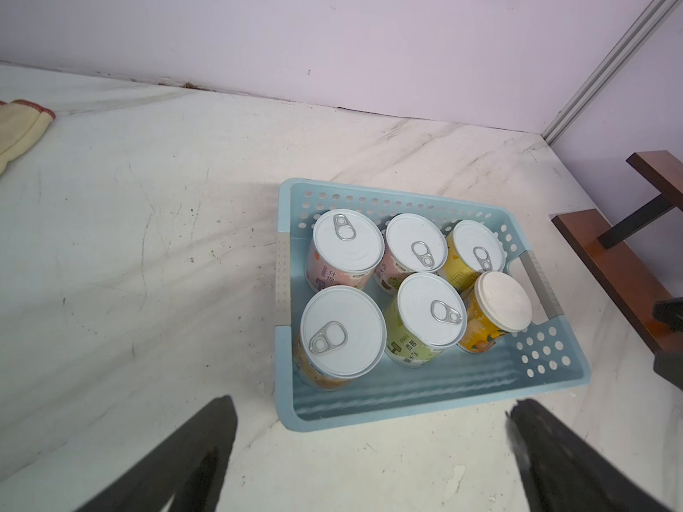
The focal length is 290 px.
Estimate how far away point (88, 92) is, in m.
0.362
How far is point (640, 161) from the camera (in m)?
0.438
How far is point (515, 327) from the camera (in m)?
0.292
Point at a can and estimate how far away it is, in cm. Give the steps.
Position in the image: (424, 317)
Opposite edges: (398, 362), (448, 283)
Span in the image = √((448 − 398)² + (362 − 283)²) = 93 px
True span ≈ 9.4 cm
Distance = focal length × true span ÷ span in the image = 290 × 9.4 ÷ 93 = 29.3 cm
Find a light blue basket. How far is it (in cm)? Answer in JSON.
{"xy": [462, 379], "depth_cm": 32.2}
